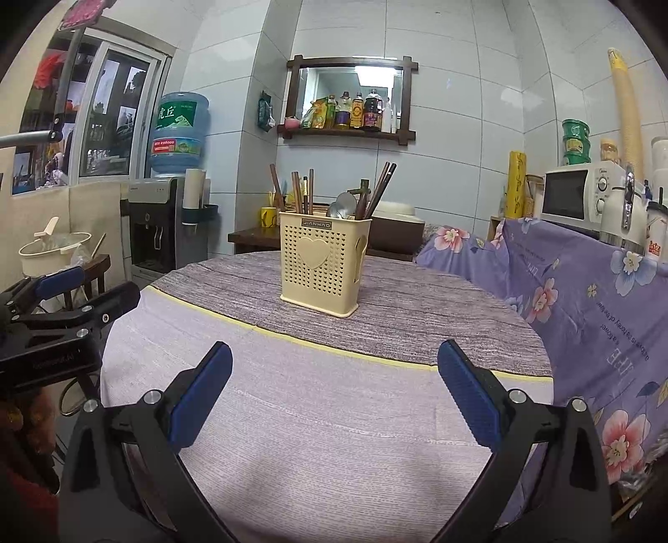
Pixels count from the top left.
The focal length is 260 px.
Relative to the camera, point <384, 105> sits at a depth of 1152 mm.
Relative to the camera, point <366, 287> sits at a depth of 550 mm.
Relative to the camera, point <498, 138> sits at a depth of 1121 mm.
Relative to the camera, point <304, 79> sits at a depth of 1257 mm.
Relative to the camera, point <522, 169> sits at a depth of 954 mm.
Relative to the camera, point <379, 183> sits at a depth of 403 mm.
